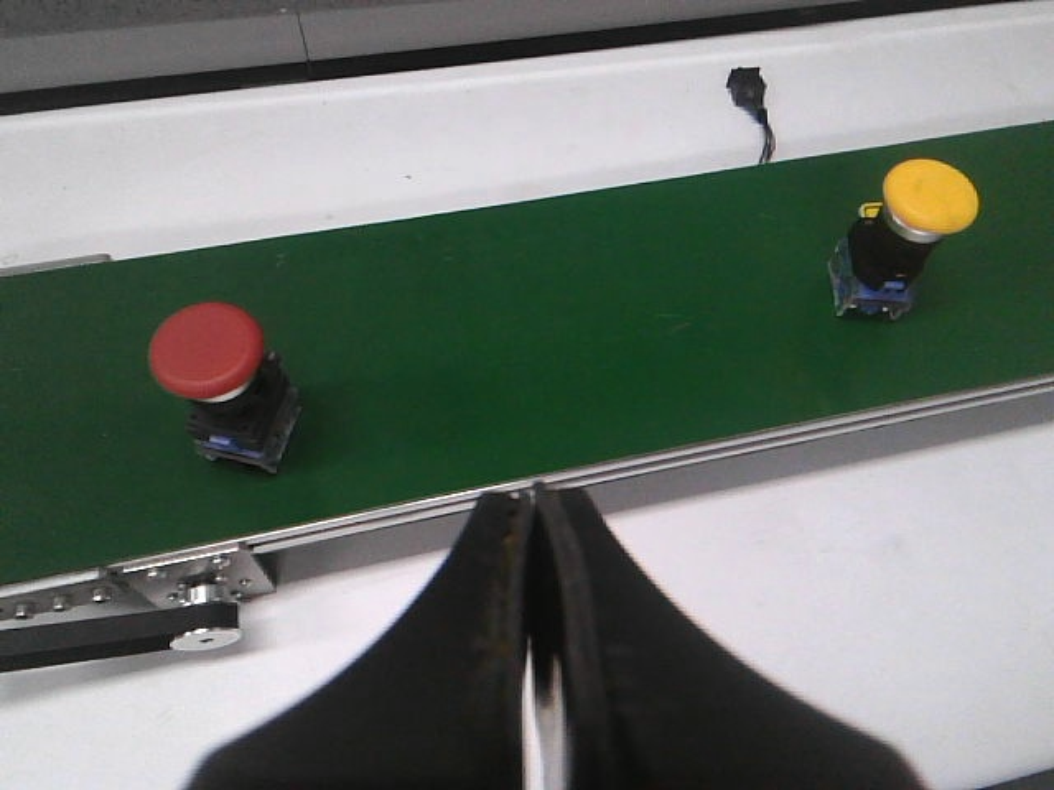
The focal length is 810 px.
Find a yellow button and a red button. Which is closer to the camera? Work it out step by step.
Yellow button: pixel (928, 193), depth ≈ 33.4 cm
Red button: pixel (206, 349), depth ≈ 28.2 cm
Compare the depths: 28.2 < 33.4
Closer to the camera: red button
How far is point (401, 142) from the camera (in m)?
0.52
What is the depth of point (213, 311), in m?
0.29
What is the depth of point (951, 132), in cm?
55.3
